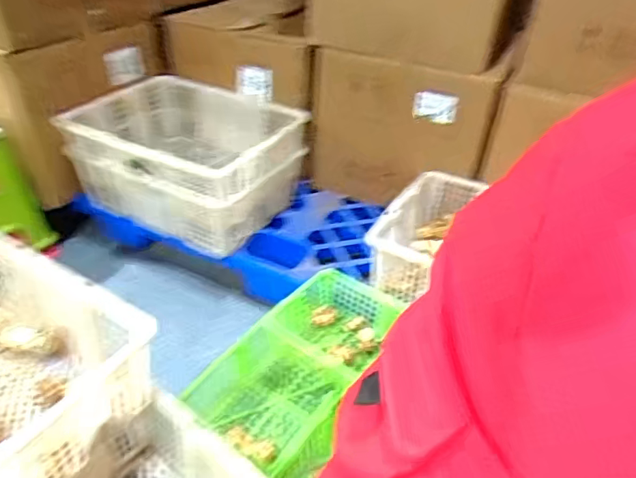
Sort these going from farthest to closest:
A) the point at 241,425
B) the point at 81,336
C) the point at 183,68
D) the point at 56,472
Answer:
the point at 183,68 > the point at 241,425 > the point at 81,336 > the point at 56,472

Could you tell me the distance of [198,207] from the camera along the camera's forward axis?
100.5cm

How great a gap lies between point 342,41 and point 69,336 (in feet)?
2.683

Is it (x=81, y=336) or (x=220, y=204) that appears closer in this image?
(x=81, y=336)

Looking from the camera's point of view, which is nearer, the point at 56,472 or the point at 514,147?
the point at 56,472

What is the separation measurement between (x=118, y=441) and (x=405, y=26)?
101.7 cm

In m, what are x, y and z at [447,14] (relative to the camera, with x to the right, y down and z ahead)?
(0.297, -0.512, 1.113)

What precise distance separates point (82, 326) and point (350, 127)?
0.815 metres

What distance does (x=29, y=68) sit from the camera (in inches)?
40.02

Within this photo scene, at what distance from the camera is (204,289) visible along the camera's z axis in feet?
3.879

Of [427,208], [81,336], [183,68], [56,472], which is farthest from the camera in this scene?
[183,68]

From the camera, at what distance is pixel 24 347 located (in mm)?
763

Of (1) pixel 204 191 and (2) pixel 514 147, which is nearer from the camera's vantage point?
(1) pixel 204 191

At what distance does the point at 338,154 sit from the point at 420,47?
1.113 ft

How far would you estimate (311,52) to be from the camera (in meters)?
1.116

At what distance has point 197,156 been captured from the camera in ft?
4.162

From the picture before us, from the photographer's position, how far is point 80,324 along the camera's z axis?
30.27 inches

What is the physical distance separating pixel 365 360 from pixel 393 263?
0.611 feet

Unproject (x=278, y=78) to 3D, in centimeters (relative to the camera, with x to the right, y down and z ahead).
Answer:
(-9.4, -38.5, 117.3)

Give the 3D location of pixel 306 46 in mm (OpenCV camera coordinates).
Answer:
(-25, -436, 1103)

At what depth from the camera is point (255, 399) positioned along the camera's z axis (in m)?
0.935

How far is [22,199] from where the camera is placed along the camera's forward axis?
3.590 ft
